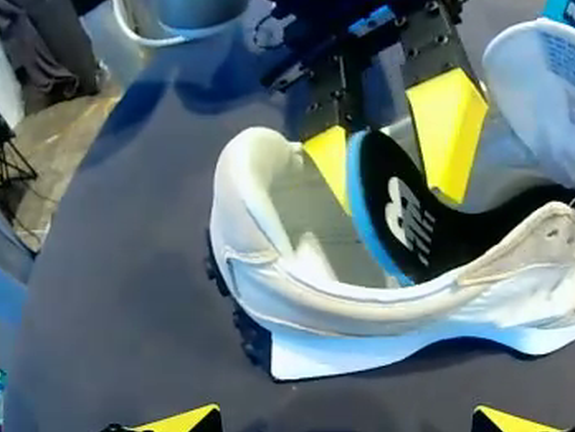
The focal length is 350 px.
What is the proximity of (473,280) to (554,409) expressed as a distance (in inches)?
5.18

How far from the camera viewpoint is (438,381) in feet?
0.53

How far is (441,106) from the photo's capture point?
100 millimetres

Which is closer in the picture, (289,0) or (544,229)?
(544,229)

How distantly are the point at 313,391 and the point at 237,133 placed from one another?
22.3cm

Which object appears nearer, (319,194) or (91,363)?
(319,194)

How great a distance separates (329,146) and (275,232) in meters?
0.04

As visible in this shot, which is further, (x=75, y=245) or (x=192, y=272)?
(x=75, y=245)

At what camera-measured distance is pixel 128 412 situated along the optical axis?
0.18 meters

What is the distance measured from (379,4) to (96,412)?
278 millimetres

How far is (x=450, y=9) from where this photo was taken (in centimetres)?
12.2

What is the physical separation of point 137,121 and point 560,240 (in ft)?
1.25

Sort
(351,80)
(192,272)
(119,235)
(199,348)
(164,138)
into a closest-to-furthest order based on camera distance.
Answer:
(351,80)
(199,348)
(192,272)
(119,235)
(164,138)

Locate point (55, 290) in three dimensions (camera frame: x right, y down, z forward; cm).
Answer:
(-19.8, 4.9, 24.1)

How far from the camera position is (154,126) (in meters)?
0.34

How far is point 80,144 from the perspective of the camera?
174.5cm

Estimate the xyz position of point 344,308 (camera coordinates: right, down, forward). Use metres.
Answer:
(0.019, 0.031, 0.113)

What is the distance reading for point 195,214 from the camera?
0.26 m

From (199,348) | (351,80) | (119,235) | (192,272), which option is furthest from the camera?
(119,235)

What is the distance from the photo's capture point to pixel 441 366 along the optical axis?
0.17 metres

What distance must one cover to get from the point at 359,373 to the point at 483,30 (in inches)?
19.82

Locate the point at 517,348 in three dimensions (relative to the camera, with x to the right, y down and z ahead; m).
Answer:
(0.131, 0.072, 0.156)

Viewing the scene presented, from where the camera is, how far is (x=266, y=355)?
0.614 feet
